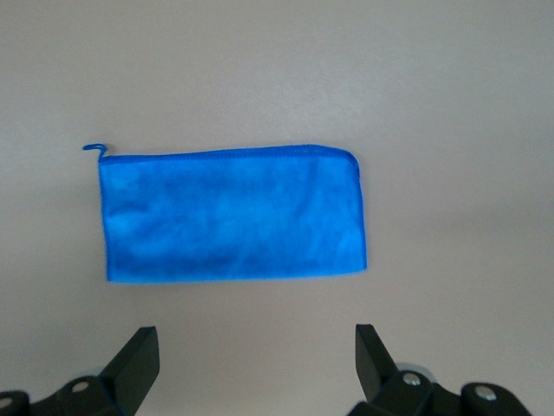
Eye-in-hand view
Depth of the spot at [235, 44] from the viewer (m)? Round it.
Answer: 0.34m
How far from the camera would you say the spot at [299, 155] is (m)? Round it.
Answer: 0.36m
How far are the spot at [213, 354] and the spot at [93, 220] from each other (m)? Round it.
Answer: 0.21m
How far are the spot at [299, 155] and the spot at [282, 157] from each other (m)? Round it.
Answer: 0.02m
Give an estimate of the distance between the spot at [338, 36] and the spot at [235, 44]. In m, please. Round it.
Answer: 0.11m
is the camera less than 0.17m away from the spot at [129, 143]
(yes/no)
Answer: No
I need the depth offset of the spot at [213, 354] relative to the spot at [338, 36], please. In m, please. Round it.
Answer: 0.06m
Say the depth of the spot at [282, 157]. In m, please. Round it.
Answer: 0.36m
